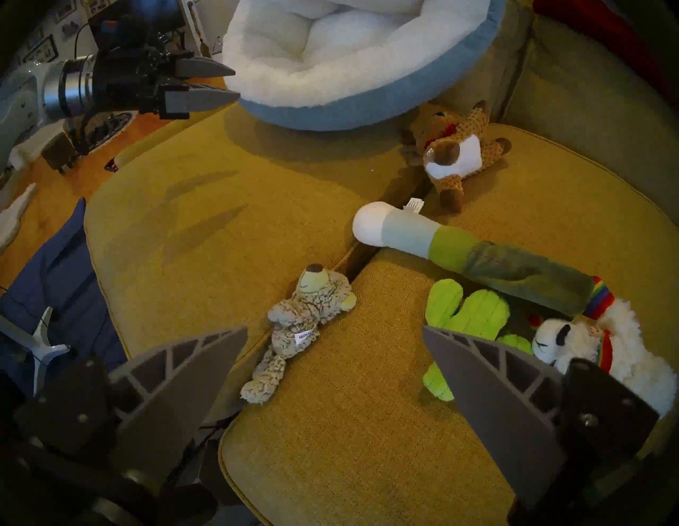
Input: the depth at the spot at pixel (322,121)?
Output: About 0.356 metres.
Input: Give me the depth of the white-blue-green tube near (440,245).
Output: About 0.253 metres.
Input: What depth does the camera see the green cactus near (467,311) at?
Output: About 0.211 metres.
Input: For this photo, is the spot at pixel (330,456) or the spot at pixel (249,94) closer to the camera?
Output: The spot at pixel (330,456).
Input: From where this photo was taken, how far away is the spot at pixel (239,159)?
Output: About 0.422 metres.
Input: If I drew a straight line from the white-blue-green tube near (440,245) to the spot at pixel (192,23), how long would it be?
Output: About 3.956 metres.
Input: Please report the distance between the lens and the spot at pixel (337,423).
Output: About 0.212 metres.
